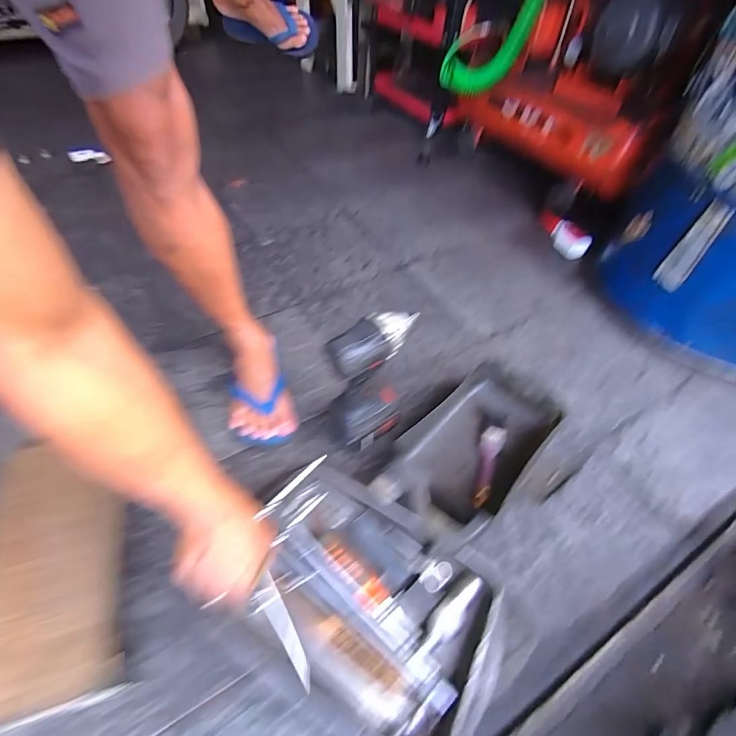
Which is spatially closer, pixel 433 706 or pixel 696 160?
pixel 433 706

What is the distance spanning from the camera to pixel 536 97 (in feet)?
3.879

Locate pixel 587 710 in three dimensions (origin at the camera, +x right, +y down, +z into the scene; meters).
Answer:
(0.277, 0.431, 0.500)

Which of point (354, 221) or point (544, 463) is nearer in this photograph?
point (544, 463)

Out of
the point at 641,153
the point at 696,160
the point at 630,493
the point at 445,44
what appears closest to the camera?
the point at 630,493

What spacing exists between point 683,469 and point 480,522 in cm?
46.7

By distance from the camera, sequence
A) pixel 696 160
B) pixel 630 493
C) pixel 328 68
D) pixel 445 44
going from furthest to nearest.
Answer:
pixel 328 68
pixel 445 44
pixel 696 160
pixel 630 493

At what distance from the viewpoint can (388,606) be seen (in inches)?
20.58

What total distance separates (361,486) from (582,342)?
2.095ft

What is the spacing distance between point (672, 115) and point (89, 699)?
4.836 ft

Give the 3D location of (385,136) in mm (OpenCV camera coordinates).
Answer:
(69, -902, 1548)

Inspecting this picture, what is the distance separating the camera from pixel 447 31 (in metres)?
1.291

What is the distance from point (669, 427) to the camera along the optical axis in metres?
0.798

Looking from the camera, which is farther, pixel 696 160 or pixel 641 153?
pixel 641 153

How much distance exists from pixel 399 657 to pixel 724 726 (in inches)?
16.15

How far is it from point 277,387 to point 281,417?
2.18 inches

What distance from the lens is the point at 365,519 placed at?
57.8 cm

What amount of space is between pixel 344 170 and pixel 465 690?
4.531 ft

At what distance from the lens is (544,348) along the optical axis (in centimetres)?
86.9

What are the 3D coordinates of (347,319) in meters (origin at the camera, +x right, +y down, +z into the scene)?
(-0.046, -0.109, 0.900)

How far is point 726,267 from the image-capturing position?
29.44 inches

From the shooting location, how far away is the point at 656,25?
0.917 meters

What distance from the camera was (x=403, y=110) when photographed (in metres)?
1.576
